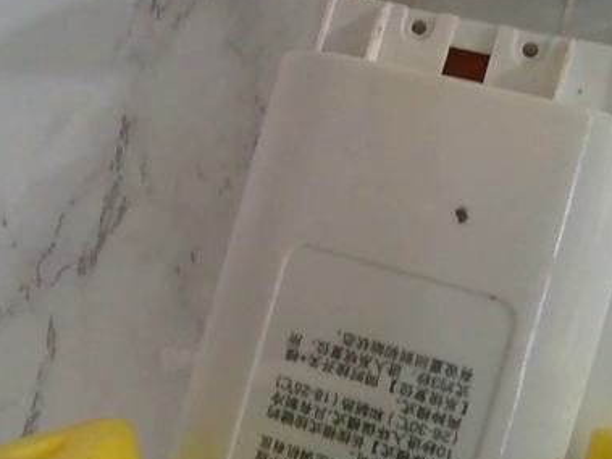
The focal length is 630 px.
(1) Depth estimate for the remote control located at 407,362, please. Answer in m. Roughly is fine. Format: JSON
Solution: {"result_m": 0.08}
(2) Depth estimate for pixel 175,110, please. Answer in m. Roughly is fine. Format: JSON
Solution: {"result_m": 0.11}
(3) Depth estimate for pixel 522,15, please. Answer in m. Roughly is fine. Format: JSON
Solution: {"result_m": 0.10}
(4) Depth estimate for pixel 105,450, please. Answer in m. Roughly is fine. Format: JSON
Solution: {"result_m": 0.08}
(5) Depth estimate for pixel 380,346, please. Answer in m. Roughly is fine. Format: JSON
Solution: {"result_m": 0.08}
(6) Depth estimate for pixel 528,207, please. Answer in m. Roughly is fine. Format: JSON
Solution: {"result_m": 0.08}
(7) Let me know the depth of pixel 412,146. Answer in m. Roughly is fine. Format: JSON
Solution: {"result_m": 0.08}
